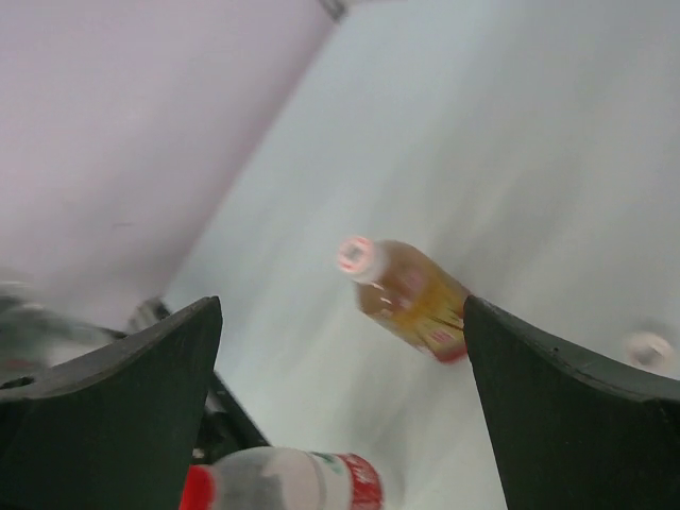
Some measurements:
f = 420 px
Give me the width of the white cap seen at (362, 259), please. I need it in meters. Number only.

0.037

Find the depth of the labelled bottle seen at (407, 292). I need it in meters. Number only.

0.300

